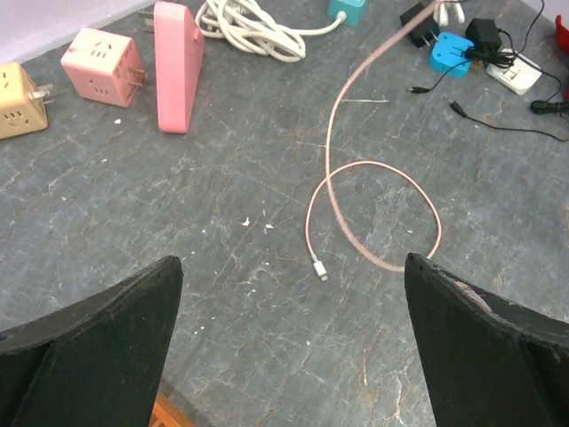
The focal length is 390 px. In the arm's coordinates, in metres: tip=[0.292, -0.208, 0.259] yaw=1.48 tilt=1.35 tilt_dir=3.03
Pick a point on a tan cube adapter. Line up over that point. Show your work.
Tan cube adapter: at (1, 95)
Where the gripper would land: (275, 348)
Gap right in the picture ≈ -0.287 m
Gap up in the picture ≈ 0.237 m
Picture right, in the arm's axes = (cos(yaw), sin(yaw)) = (cos(1.48), sin(1.48)) = (0.091, 0.996)
Picture up, in the arm's axes = (-sin(yaw), cos(yaw)) = (-0.996, 0.091)
Move = gap right × picture right + gap up × picture up = -0.287 × (0.091, 0.996) + 0.237 × (-0.996, 0.091) = (-0.262, -0.264) m
Goal = tip + move = (0.292, -0.208) + (-0.262, -0.264) = (0.030, -0.472) m
Distance to move = √((-0.262)² + (-0.264)²) = 0.372 m
Lined up already (within 0.02 m)? 0.372 ≥ 0.02, so no
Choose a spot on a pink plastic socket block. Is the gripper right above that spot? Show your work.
Pink plastic socket block: at (100, 61)
Where the gripper would land: (275, 348)
Gap right in the picture ≈ -0.197 m
Gap up in the picture ≈ 0.289 m
Picture right, in the arm's axes = (cos(yaw), sin(yaw)) = (cos(1.48), sin(1.48)) = (0.091, 0.996)
Picture up, in the arm's axes = (-sin(yaw), cos(yaw)) = (-0.996, 0.091)
Move = gap right × picture right + gap up × picture up = -0.197 × (0.091, 0.996) + 0.289 × (-0.996, 0.091) = (-0.306, -0.170) m
Goal = tip + move = (0.292, -0.208) + (-0.306, -0.170) = (-0.014, -0.378) m
Distance to move = √((-0.306)² + (-0.170)²) = 0.350 m
Lined up (within 0.02 m)? 0.350 ≥ 0.02, so no
